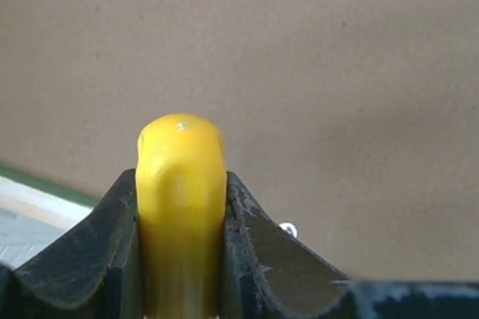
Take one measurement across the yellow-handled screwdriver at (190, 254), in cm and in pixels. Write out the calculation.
Physical size ≈ 1.3 cm
Endpoints: (140, 254), (221, 254)
Size in the image = 221 − 140 = 81 px
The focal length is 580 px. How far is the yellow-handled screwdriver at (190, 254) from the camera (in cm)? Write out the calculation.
Depth = focal length × physical size ÷ size in the image = 580 × 1.3 ÷ 81 = 9.3 cm
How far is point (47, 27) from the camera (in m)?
0.257
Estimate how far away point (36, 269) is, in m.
0.076
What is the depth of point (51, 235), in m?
0.278
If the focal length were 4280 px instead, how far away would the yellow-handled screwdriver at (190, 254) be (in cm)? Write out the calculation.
Depth = focal length × physical size ÷ size in the image = 4280 × 1.3 ÷ 81 = 68.7 cm
